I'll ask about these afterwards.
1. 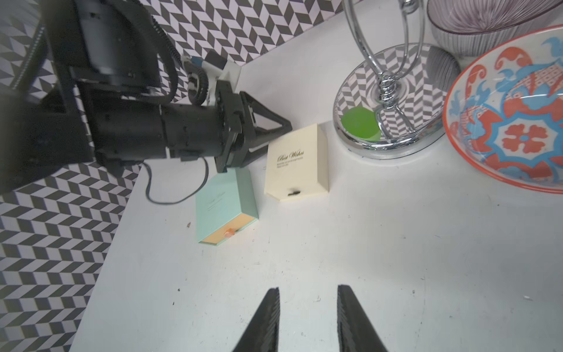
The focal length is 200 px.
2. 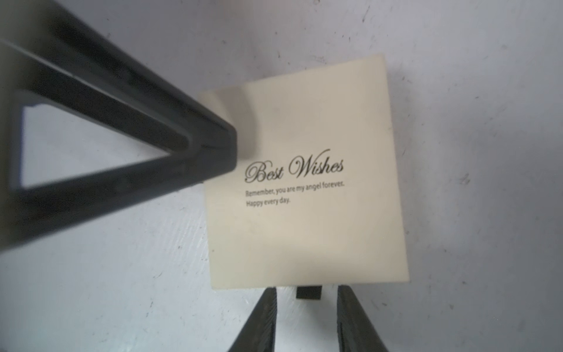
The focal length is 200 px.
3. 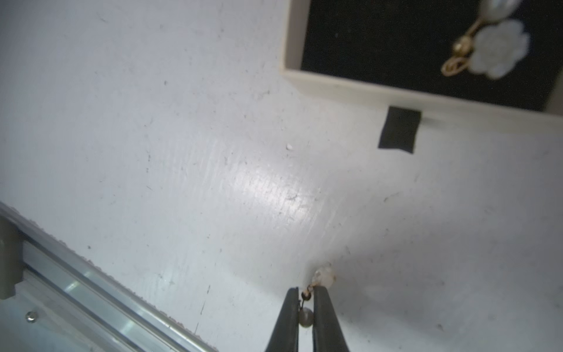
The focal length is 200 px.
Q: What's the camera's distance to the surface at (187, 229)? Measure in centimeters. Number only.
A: 11.8
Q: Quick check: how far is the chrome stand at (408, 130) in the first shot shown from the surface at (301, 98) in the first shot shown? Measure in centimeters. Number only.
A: 18.4
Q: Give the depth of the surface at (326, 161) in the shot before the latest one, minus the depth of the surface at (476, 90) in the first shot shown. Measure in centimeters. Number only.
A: -9.4
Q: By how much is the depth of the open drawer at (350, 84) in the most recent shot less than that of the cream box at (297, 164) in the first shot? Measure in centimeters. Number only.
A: 19.4
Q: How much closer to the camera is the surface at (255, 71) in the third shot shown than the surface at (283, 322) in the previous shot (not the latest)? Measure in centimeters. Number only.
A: 2.1
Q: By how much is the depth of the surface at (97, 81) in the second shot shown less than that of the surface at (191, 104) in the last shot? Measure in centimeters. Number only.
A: 5.2
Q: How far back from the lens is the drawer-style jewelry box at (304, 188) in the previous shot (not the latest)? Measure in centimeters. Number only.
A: 8.6
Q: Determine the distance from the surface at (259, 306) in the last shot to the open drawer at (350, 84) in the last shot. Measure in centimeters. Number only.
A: 11.6
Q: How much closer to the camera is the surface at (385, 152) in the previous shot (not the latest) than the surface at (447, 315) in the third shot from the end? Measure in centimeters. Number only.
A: 6.9
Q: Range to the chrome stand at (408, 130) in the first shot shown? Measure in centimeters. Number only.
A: 20.5
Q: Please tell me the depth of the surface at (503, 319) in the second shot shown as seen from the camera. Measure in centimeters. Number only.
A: 9.2
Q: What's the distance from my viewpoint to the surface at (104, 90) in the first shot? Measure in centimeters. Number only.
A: 18.1
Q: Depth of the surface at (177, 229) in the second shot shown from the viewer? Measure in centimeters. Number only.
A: 12.7
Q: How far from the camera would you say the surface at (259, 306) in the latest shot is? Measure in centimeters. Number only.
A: 11.4
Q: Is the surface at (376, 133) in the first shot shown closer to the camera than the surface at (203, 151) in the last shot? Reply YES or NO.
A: NO
